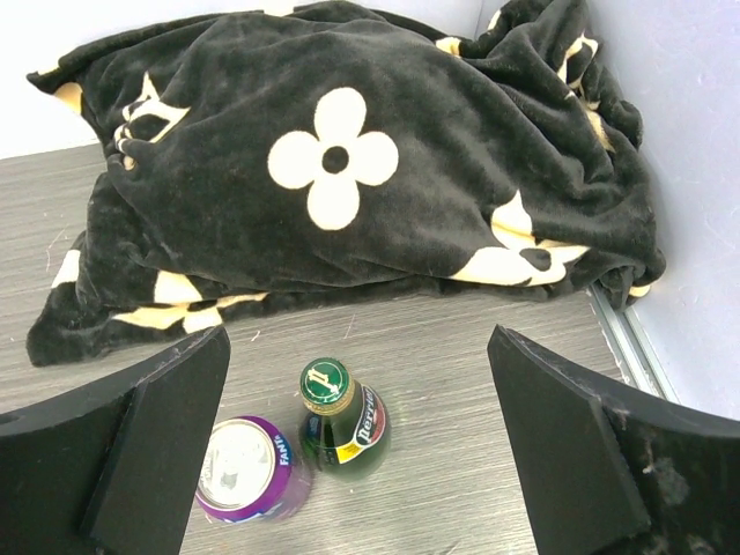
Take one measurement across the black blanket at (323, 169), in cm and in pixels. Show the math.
True size ≈ 53.3 cm
Endpoints: (92, 192), (639, 138)
Size in the image = √((639 - 92)² + (192 - 138)²) = 550 px
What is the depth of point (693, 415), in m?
0.076
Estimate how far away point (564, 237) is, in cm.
40.7
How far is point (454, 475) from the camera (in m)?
0.375
